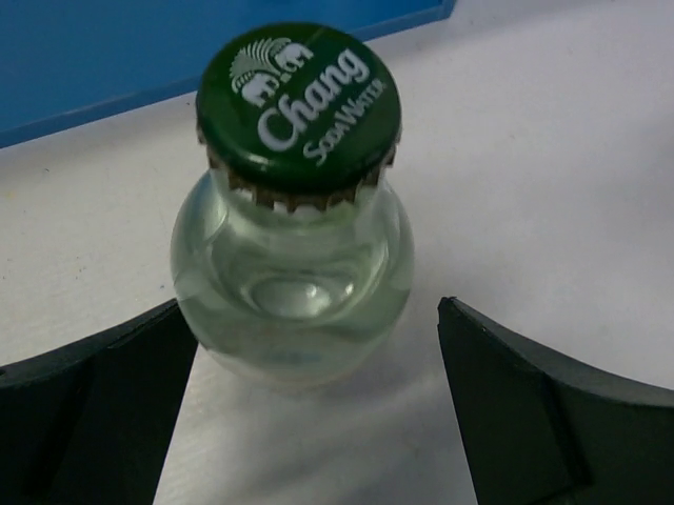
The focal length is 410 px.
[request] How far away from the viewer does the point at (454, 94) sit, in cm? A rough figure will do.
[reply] about 27 cm
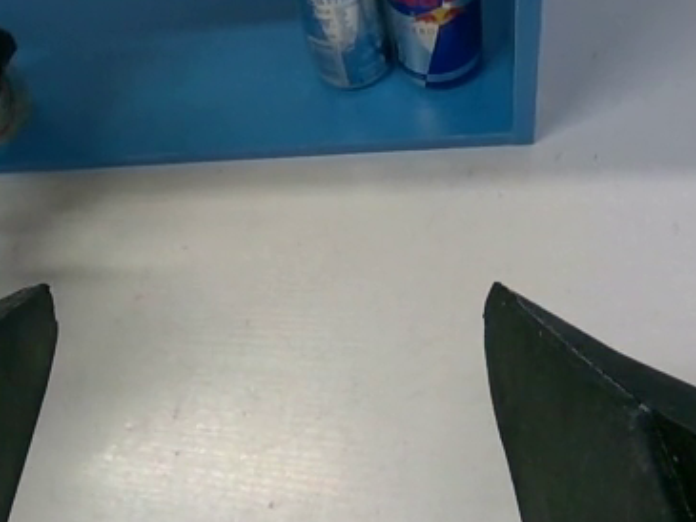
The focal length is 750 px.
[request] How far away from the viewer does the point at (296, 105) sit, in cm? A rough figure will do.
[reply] about 48 cm
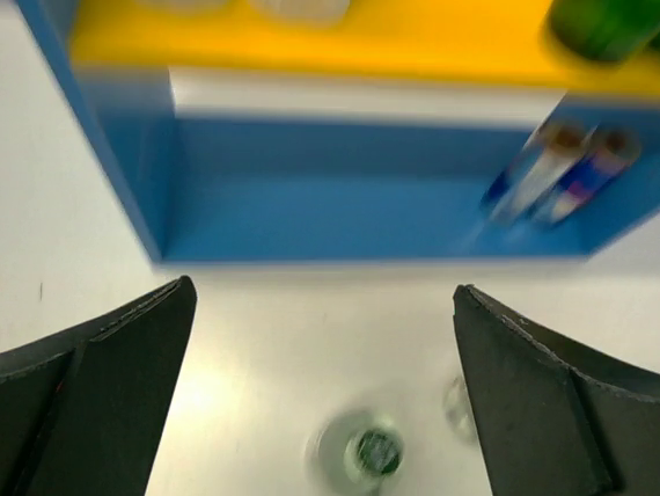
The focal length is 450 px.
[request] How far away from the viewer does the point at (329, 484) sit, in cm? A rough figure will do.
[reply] about 41 cm
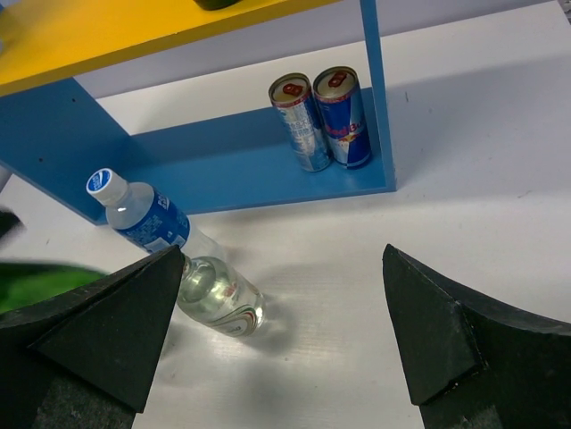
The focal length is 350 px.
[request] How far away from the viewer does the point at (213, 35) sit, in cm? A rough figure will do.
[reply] about 29 cm
